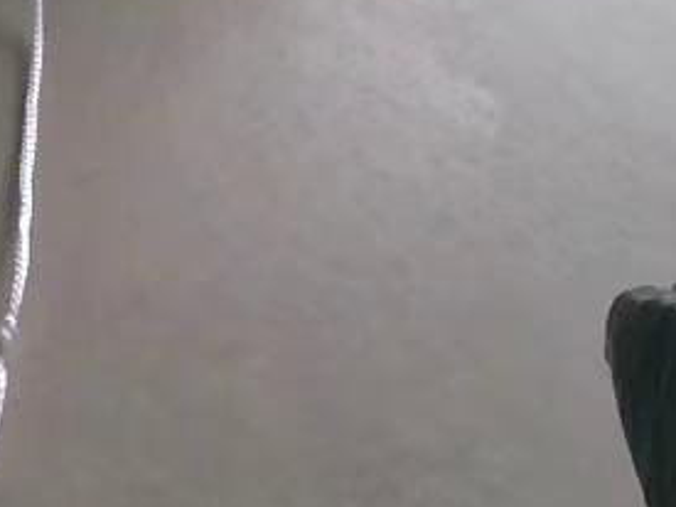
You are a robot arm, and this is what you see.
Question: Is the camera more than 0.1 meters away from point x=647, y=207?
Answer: Yes.

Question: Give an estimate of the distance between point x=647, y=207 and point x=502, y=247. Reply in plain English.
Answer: The distance of point x=647, y=207 from point x=502, y=247 is about 0.042 meters.

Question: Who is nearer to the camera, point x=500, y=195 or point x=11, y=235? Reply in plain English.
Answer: Of point x=500, y=195 and point x=11, y=235, the one in front from the camera's view is point x=11, y=235.

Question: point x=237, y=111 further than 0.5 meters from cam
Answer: No.

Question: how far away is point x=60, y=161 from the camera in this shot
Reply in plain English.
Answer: Along the camera's viewing axis, point x=60, y=161 is 0.210 meters out.

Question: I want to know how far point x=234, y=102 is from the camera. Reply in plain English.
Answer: Point x=234, y=102 appears at a camera distance of 0.233 meters.

